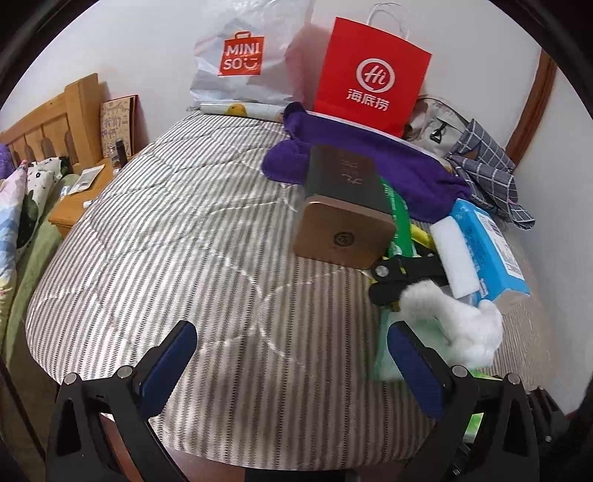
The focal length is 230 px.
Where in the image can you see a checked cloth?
[486,174]

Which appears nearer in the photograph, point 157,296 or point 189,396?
point 189,396

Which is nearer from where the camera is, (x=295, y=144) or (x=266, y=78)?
(x=295, y=144)

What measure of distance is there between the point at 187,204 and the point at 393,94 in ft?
1.59

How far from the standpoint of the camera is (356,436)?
12.2 cm

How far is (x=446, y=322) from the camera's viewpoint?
12.7 cm

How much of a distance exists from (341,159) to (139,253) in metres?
0.22

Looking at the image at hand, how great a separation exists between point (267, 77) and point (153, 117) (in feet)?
1.49

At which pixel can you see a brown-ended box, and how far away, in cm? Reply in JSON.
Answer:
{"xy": [345, 237], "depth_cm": 18.5}

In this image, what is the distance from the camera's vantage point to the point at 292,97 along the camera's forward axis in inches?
15.93

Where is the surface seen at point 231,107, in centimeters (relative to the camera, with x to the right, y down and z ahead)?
(-12.5, -30.8, 38.1)

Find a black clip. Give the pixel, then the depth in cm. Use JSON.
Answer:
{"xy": [400, 274], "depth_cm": 18.1}

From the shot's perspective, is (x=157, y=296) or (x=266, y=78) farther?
(x=266, y=78)

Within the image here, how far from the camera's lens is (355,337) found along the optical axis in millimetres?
173

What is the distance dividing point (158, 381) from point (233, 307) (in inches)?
4.05

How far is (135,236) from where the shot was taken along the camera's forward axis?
18.7 cm

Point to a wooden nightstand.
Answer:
[74, 208]

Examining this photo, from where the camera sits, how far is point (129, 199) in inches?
8.51

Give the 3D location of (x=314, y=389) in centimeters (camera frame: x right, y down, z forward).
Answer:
(1.5, 9.3, 14.2)

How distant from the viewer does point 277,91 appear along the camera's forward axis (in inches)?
14.87

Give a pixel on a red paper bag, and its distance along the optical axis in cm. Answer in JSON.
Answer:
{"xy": [371, 74], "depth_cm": 35.1}

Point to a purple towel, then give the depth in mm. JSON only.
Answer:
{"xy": [409, 175], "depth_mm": 375}

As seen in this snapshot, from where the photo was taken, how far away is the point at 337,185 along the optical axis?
181 mm
